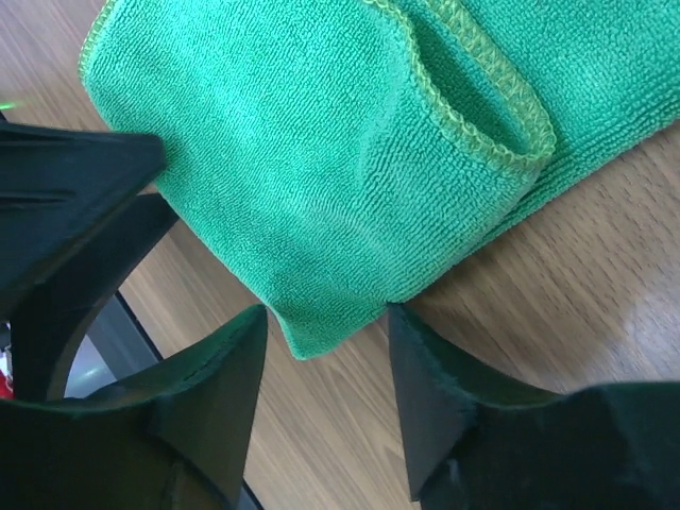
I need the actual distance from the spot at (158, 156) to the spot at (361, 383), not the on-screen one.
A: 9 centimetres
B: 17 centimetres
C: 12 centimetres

C

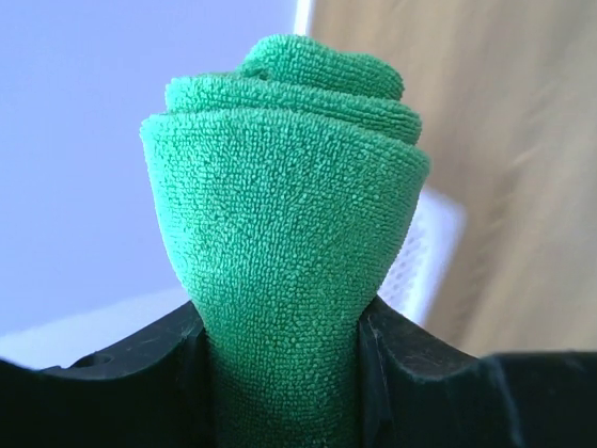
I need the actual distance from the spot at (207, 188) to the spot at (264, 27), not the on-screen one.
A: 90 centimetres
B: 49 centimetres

B

